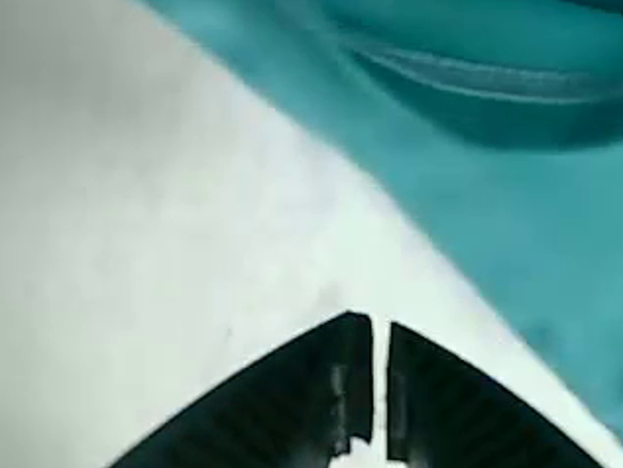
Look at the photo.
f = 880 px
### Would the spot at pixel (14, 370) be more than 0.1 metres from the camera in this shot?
yep

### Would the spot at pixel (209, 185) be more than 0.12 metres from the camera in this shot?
yep

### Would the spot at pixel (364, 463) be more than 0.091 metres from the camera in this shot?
yep

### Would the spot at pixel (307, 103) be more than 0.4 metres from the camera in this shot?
nope

